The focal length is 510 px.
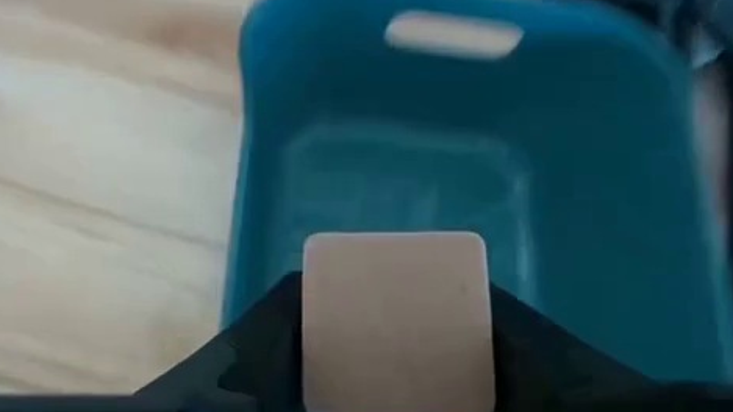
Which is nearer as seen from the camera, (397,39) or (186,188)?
(397,39)

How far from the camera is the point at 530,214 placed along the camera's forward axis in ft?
0.749

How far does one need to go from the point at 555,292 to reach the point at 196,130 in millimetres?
164

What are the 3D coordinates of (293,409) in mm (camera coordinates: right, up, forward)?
(-12, -34, 84)

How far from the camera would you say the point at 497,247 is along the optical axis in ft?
0.740

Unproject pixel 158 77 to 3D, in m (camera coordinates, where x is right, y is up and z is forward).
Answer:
(-0.092, 0.057, 0.218)

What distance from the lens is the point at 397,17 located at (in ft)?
0.564

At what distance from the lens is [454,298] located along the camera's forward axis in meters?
0.084

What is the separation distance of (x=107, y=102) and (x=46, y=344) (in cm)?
10.1

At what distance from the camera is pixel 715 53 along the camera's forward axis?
0.262m

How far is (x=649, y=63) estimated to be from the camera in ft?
0.564

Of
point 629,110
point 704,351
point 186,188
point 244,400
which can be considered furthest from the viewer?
point 186,188

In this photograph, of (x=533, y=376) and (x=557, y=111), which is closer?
(x=533, y=376)

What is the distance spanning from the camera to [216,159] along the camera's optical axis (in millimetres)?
213

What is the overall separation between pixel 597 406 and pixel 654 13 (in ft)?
0.886

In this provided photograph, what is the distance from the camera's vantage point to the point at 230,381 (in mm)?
61

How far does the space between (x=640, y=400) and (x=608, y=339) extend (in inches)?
5.67
